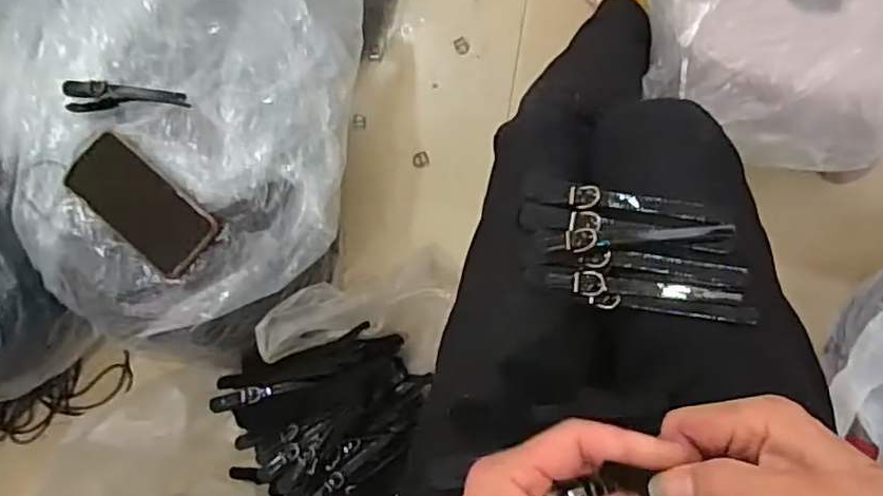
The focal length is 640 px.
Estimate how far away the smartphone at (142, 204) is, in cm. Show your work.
Opposite edges: (83, 151), (198, 257)
Actual span parallel to the image plane ~ 16.1 cm
Span in pixels = sqrt((198 - 83)**2 + (257 - 151)**2) = 156 px
Distance = focal length * actual span / span in pixels = 640 * 16.1 / 156 = 66.1 cm
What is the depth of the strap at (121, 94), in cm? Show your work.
Opposite edges: (65, 97), (185, 93)
Actual span parallel to the image plane ~ 12.8 cm
Span in pixels = sqrt((185 - 65)**2 + (97 - 93)**2) = 120 px
Distance = focal length * actual span / span in pixels = 640 * 12.8 / 120 = 68.3 cm
